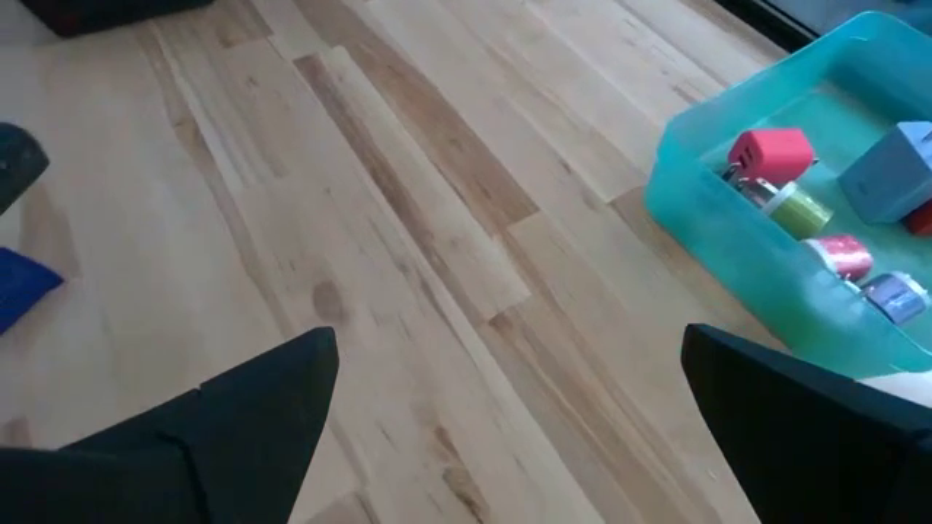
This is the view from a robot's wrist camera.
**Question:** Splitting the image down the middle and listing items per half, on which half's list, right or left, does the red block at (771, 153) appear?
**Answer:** right

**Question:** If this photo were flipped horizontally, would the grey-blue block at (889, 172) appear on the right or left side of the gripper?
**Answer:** left

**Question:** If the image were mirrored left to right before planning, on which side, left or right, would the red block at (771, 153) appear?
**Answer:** left

